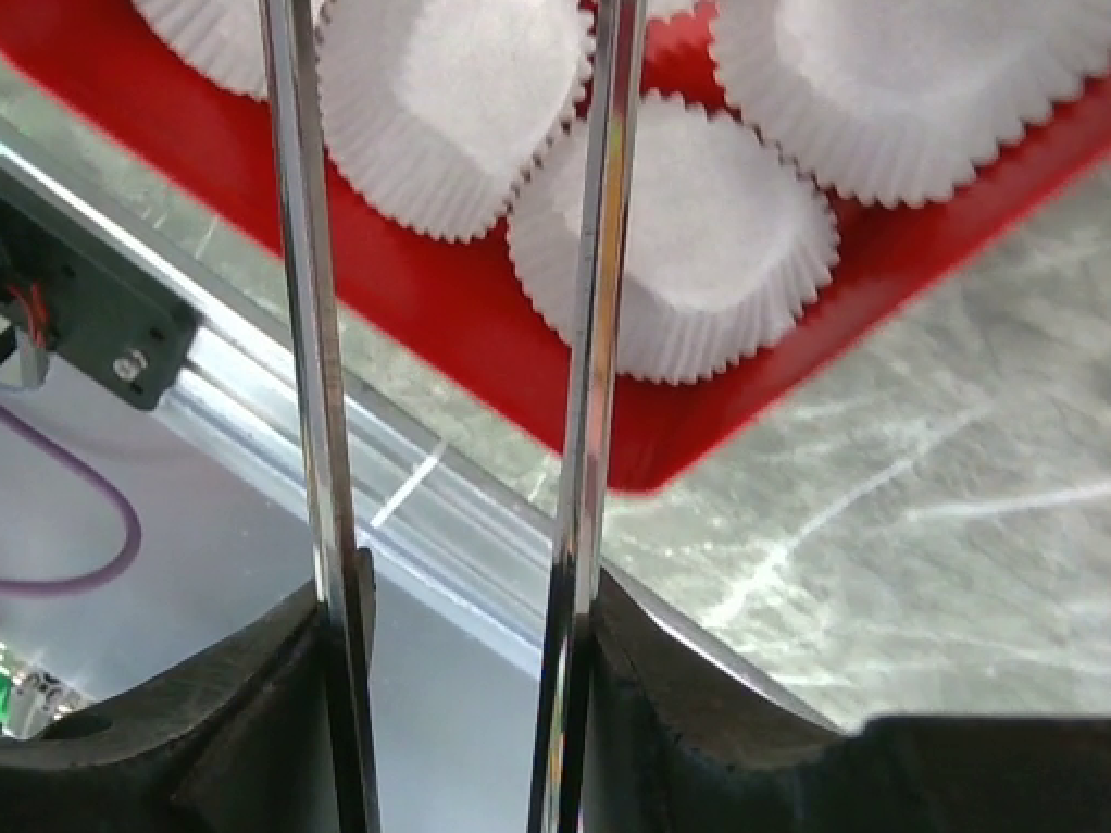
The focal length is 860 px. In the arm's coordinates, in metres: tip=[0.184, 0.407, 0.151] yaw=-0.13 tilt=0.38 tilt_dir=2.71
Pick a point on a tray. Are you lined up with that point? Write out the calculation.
Tray: pixel (53, 3)
Spot straight below the gripper: (647, 232)
Gap right in the picture ≈ -0.140 m
Gap up in the picture ≈ 0.058 m
Picture right, in the arm's axes = (cos(yaw), sin(yaw)) = (cos(-0.13), sin(-0.13)) = (0.992, -0.130)
Picture up, in the arm's axes = (-sin(yaw), cos(yaw)) = (0.130, 0.992)
Move = gap right * picture right + gap up * picture up = -0.140 * (0.992, -0.130) + 0.058 * (0.130, 0.992) = (-0.131, 0.076) m
Goal = tip + move = (0.184, 0.407) + (-0.131, 0.076) = (0.053, 0.483) m
Length of the move = sqrt((-0.131)^2 + 0.076^2) = 0.151 m
Lined up (within 0.02 m)? 0.151 >= 0.02, so no
